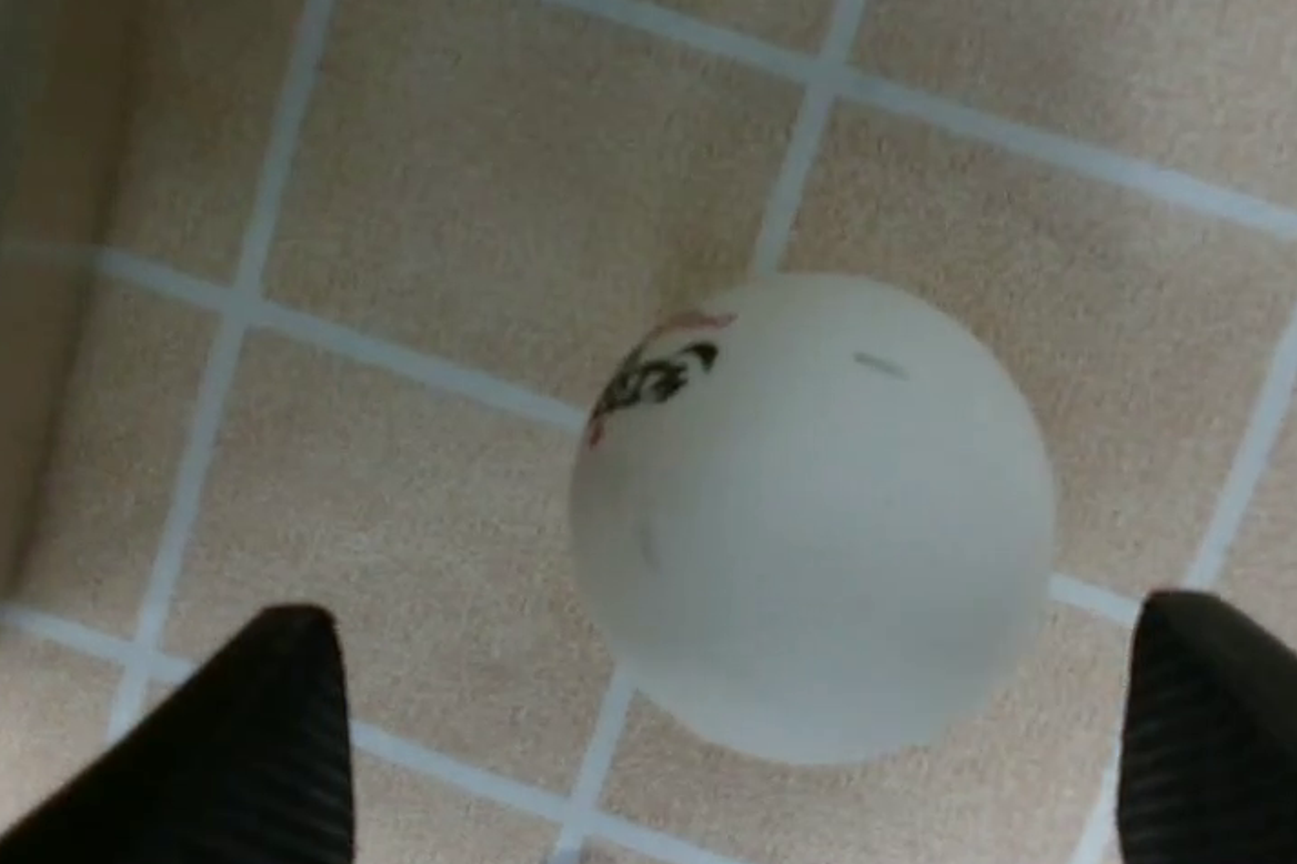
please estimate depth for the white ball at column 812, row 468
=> About 11.9 centimetres from the camera.
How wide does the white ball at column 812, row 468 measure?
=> I'd estimate 3.8 centimetres.
